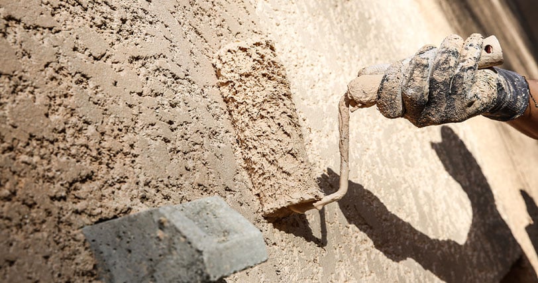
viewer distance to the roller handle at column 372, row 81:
26.3 in.
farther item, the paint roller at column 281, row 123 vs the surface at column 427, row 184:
The surface at column 427, row 184.
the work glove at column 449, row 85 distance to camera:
25.6 in.
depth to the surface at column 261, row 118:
26.0 in.
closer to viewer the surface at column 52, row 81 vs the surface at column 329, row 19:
The surface at column 52, row 81.
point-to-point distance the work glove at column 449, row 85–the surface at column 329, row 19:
10.7 in.
